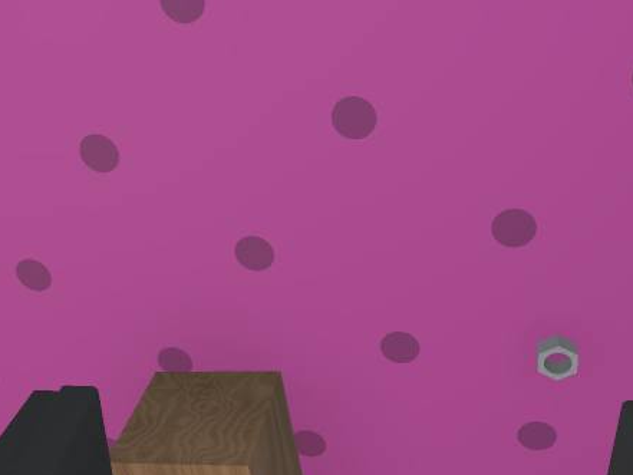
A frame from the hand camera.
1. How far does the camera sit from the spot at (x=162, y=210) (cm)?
19.8
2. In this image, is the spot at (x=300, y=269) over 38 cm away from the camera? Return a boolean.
False
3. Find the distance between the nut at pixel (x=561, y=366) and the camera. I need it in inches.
7.7
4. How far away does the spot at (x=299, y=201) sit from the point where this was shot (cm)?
18.9
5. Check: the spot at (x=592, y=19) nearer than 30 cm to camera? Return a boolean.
True
